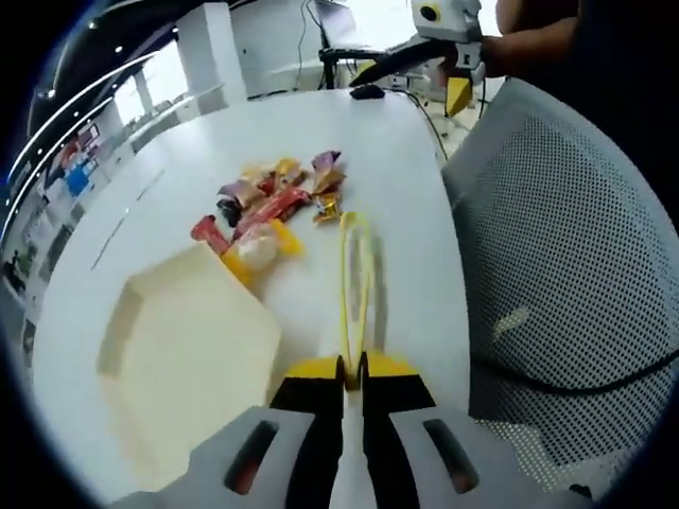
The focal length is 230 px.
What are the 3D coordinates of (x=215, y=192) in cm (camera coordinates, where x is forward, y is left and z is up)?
(26.9, 18.8, 9.2)

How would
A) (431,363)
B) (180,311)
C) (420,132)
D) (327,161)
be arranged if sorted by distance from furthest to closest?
(420,132) > (327,161) > (180,311) > (431,363)

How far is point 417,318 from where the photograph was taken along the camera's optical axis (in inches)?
6.11

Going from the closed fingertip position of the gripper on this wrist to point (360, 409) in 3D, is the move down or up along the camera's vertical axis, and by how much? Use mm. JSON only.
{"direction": "down", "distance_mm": 47}

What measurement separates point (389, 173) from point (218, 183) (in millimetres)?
247

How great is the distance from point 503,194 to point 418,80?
4.168 metres

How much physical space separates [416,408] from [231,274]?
141 mm

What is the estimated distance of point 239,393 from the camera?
0.120m

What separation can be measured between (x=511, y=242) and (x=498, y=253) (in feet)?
0.060

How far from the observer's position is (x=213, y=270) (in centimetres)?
16.6

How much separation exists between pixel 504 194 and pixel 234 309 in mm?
256

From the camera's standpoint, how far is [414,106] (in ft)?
1.466

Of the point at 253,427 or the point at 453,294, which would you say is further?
the point at 453,294

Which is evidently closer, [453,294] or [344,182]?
[453,294]

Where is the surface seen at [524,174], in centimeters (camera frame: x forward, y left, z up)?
(14.1, -15.5, 7.3)

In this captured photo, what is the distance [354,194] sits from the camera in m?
0.239

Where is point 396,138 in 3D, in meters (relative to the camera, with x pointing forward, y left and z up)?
(0.325, -0.078, 0.195)

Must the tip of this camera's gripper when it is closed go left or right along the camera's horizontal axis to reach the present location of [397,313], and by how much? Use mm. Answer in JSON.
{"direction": "right", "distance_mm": 38}

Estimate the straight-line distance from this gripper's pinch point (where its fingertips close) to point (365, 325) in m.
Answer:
0.034

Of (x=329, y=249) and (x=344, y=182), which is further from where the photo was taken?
(x=344, y=182)

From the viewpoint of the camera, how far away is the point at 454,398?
117 mm

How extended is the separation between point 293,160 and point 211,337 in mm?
243

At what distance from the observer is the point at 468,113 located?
7.722 ft

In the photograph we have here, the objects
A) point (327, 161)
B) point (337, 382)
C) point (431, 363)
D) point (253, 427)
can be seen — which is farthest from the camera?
point (327, 161)

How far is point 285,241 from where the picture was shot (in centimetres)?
17.8

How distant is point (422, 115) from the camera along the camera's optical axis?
41.5cm

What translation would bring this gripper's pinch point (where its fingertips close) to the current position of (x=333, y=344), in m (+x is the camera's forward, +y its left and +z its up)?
(0.023, 0.008, -0.010)
